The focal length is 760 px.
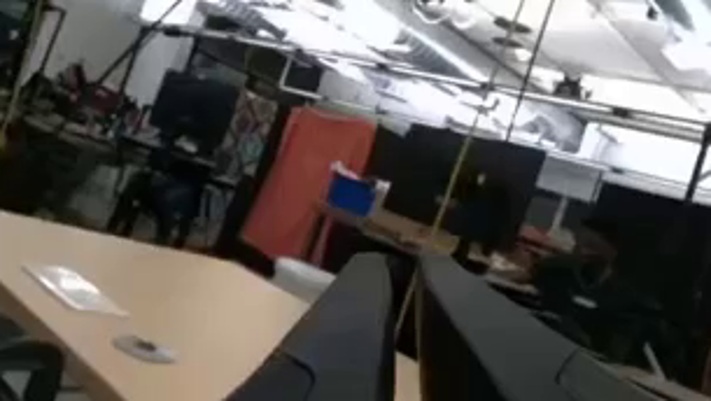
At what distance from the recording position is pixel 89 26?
15.680 feet

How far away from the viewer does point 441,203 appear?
10.663 feet

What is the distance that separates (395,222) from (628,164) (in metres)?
1.870

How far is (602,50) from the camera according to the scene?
4685mm

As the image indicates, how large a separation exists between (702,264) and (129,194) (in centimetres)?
318.7

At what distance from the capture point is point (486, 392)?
3.05 inches

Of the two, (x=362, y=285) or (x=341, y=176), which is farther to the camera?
(x=341, y=176)

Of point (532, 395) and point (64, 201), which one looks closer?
point (532, 395)

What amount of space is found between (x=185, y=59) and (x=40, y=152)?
1.072 meters

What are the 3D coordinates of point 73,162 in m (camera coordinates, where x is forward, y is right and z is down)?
(4.576, -1.739, -0.237)

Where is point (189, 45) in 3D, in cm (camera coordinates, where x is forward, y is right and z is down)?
(484.5, -108.4, -101.1)

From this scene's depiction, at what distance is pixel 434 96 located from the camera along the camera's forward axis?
490.4 centimetres

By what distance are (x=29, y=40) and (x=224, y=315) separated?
162.85 inches

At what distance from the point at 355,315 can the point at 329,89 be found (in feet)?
15.931

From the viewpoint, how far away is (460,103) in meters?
4.885

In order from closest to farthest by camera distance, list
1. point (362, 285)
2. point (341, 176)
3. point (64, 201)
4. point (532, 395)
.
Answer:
point (532, 395) < point (362, 285) < point (341, 176) < point (64, 201)

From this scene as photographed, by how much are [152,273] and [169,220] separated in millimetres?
3381

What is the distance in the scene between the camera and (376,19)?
189.34 inches

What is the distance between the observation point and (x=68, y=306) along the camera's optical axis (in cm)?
93.1

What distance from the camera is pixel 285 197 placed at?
3.708 metres

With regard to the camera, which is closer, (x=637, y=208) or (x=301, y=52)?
(x=637, y=208)

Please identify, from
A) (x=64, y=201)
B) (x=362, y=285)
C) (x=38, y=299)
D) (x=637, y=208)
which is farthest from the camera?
(x=64, y=201)

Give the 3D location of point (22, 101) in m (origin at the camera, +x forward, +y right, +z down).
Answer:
(4.613, -2.090, -0.619)
